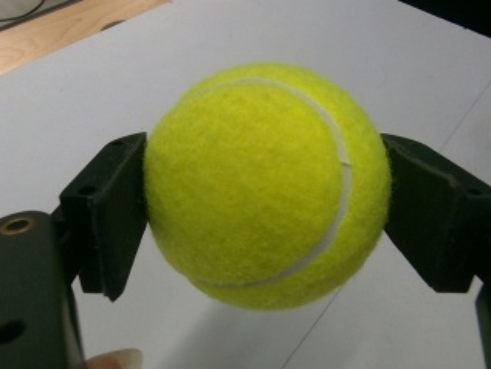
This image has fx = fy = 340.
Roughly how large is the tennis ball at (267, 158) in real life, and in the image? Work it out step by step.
Actual size ≈ 6.7 cm
Edges: (267, 64), (267, 309)
Size in the image = 309 − 64 = 245 px
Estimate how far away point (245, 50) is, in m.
0.314
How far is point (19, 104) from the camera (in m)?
0.257
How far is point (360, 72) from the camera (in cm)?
30.5
